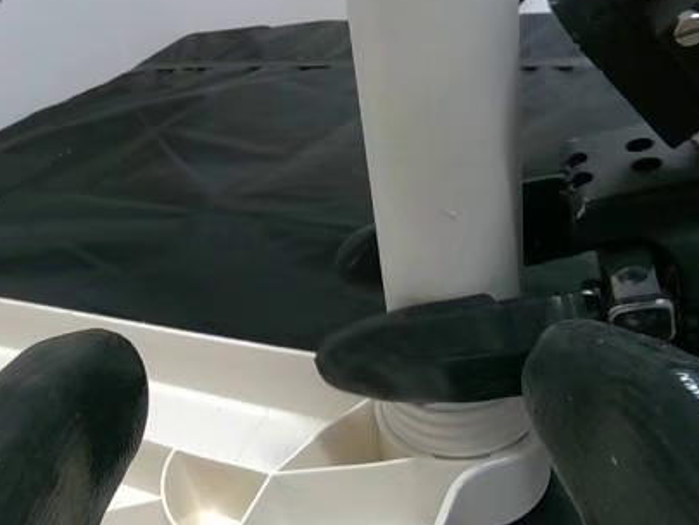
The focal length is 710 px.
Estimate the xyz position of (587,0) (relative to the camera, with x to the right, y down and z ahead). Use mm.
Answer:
(46, -51, 146)

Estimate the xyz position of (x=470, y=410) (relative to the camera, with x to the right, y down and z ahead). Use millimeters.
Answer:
(34, 41, 197)

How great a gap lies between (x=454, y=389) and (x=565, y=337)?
87mm

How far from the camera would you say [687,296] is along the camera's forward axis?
0.173 metres

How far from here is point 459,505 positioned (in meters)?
0.201

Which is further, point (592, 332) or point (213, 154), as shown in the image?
point (213, 154)

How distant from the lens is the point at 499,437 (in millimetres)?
203

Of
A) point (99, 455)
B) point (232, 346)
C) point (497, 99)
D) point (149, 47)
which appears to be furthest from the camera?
point (149, 47)

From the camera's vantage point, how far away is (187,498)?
0.740 feet

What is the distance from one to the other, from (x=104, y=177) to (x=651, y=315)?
1.565ft

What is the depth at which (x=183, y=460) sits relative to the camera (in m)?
0.226

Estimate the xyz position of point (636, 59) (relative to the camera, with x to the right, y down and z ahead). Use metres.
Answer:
(0.057, -0.041, 0.149)

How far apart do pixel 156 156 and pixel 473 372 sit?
454 millimetres

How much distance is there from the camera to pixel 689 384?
7.5 centimetres

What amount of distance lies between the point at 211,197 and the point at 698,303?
1.188 ft

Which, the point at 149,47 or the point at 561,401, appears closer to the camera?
the point at 561,401

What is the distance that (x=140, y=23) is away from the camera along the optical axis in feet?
2.621

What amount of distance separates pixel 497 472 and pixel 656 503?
0.142m

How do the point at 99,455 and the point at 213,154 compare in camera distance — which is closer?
the point at 99,455

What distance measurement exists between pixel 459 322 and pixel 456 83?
57mm

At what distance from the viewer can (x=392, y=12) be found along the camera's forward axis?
0.532 ft

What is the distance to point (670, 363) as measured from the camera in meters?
0.079

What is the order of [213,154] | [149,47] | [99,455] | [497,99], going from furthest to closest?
1. [149,47]
2. [213,154]
3. [497,99]
4. [99,455]
